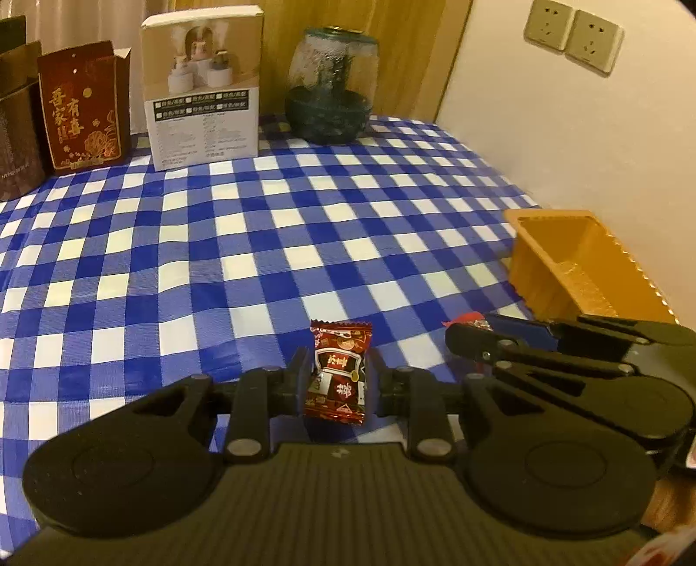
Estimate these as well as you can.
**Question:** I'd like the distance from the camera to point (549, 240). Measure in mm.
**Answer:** about 304 mm

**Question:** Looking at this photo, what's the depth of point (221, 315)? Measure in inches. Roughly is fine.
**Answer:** about 9 in

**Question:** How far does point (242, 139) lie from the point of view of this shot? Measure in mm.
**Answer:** about 350 mm

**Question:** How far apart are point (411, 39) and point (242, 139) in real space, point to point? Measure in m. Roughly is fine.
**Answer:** about 0.36 m

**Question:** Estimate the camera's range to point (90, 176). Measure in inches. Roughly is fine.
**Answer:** about 12 in

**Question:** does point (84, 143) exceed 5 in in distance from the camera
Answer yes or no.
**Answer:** yes

